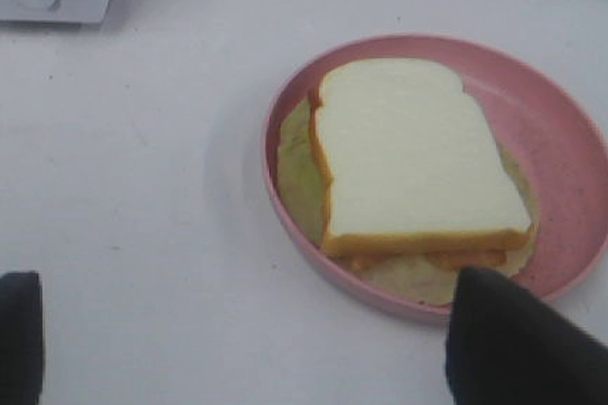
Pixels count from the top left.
**tcp to the sandwich at (x=410, y=156) along the approach axis, how far
Answer in inches.**
10.3 inches

**How far ahead, along the approach direction, is the pink plate at (x=567, y=128) from the gripper fingers in inches?**
12.1 inches

**Tell me the sideways distance I'd have to cover to line up with the sandwich at (x=410, y=156). Answer in inches.**
3.8 inches to the right

**With respect to the gripper, is the pink plate at (x=567, y=128) located on the left or on the right?**
right

